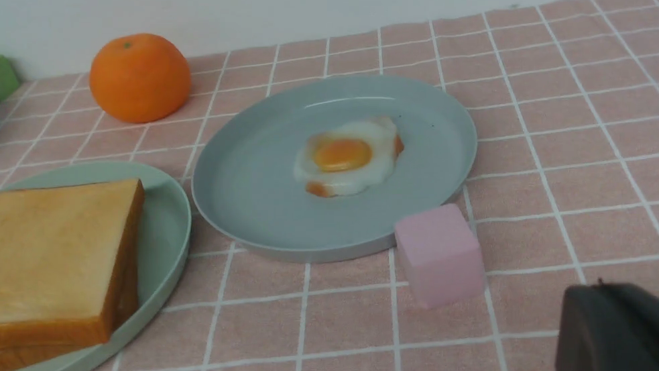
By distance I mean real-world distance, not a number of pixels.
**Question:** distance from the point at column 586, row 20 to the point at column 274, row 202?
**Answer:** About 0.314 metres

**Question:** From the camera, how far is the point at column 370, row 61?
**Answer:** About 0.519 metres

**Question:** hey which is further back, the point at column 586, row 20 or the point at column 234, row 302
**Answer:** The point at column 586, row 20

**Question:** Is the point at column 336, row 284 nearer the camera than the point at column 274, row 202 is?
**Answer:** Yes

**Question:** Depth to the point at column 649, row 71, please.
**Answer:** About 0.427 metres

